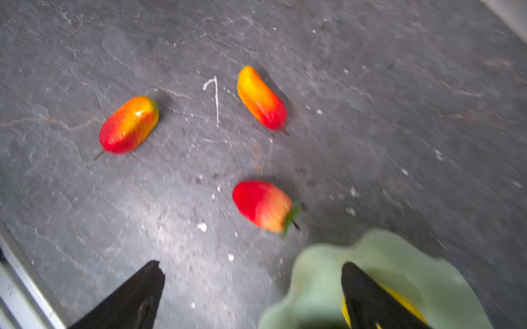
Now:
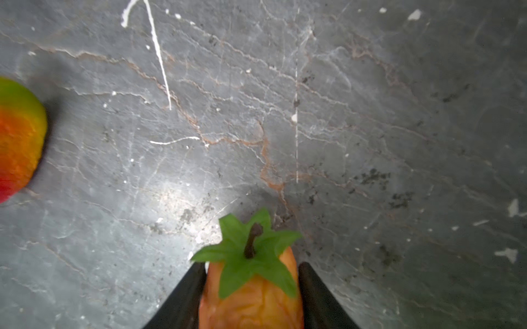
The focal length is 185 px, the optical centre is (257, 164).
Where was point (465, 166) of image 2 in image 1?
[334, 171]
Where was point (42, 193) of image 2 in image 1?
[139, 154]
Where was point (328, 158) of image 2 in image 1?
[282, 159]
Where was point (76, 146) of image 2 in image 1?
[166, 135]
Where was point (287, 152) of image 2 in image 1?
[266, 154]
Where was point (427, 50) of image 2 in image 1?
[322, 125]
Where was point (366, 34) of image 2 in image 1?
[301, 115]
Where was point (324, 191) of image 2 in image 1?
[279, 174]
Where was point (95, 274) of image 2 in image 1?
[157, 201]
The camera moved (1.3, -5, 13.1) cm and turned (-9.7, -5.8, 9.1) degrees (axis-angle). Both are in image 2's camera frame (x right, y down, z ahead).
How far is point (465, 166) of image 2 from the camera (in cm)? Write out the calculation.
In image 1: (334, 171)
Lens distortion: small
With the camera's turn undone = (334, 171) rotated by (9.7, 5.8, -9.1) degrees = (356, 125)
Shift in x = 356 - 465 = -109 px
Pixels from centre = 356 - 257 = 99 px
Depth = (focal length × move right - pixels from centre × move ahead) / shift = (185 × 1.3 - 99 × 13.1) / (-109) = (240.5 - 1296.9) / (-109) = -1056.4 / (-109) = 9.7 cm
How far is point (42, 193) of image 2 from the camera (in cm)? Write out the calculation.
In image 1: (139, 154)
Lens distortion: small
With the camera's turn undone = (139, 154) rotated by (9.7, 5.8, -9.1) degrees = (160, 140)
Shift in x = 160 - 42 = 118 px
Pixels from centre = 160 - 257 = -97 px
Depth = (focal length × move right - pixels from centre × move ahead) / shift = (185 × 1.3 - (-97) × 13.1) / 118 = (240.5 - (-1270.7)) / 118 = 1511.2 / 118 = 12.8 cm
